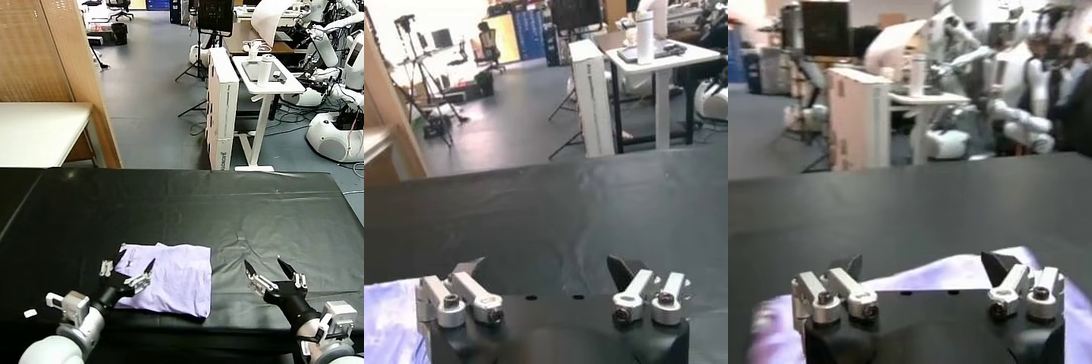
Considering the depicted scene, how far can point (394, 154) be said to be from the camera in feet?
4.43

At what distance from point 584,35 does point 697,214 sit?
2032mm

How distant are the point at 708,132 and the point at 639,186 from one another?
7.356 feet

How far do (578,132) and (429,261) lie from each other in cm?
266.7

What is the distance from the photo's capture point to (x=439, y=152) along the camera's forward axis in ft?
11.02

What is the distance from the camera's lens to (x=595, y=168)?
0.65m

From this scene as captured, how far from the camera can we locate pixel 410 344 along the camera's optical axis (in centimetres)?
32.5

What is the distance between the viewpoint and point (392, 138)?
1.30 m

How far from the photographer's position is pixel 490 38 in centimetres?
555.5

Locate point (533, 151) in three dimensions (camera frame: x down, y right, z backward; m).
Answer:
(-0.269, -0.114, -2.924)

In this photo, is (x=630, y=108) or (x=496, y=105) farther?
(x=496, y=105)

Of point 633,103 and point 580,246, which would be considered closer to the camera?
point 580,246

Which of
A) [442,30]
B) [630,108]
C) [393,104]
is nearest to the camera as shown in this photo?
[393,104]

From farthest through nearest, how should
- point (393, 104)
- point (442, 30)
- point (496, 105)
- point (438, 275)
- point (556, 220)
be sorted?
point (442, 30) → point (496, 105) → point (393, 104) → point (556, 220) → point (438, 275)

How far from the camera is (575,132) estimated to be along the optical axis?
3110 mm

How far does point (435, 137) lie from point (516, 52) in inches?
112.18

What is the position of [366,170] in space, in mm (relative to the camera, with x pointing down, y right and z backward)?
(-43, -686, -1208)

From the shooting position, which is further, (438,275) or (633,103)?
(633,103)

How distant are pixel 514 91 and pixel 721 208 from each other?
477.7cm

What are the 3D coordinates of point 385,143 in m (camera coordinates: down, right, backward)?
(-0.150, -0.636, -1.257)

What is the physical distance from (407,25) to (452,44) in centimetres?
186.1

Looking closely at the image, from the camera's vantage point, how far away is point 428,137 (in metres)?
3.84

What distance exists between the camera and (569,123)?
3357 mm
